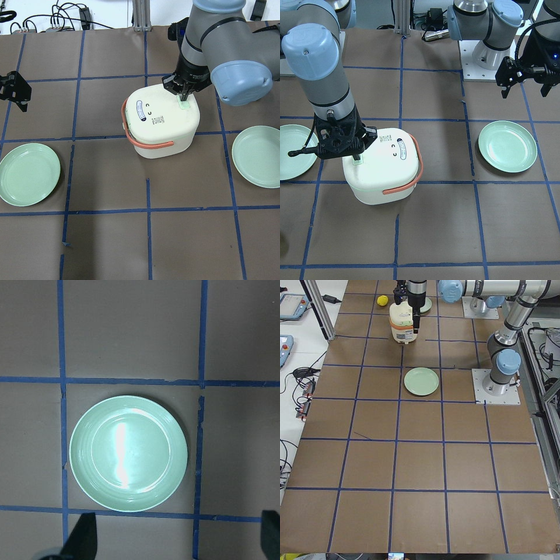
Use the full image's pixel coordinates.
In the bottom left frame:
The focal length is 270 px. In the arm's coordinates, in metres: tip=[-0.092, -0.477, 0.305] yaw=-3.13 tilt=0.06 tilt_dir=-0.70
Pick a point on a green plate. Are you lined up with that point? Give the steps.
Green plate: pixel (129, 453)
Going straight down, the gripper lands at: (172, 440)
Gap right in the image ≈ -0.078 m
Gap up in the image ≈ -0.022 m
Image right, in the arm's axes = (cos(yaw), sin(yaw)) = (cos(-3.13), sin(-3.13)) = (-1.000, -0.012)
Image up, in the arm's axes = (-sin(yaw), cos(yaw)) = (0.012, -1.000)
Move = gap right × image right + gap up × image up = -0.078 × (-1.000, -0.012) + (-0.022) × (0.012, -1.000) = (0.078, 0.023) m
New position = tip + move = (-0.092, -0.477) + (0.078, 0.023) = (-0.014, -0.454) m
Distance to move = √(0.078² + 0.023²) = 0.081 m
Lined up (within 0.02 m)? 0.081 ≥ 0.02, so no
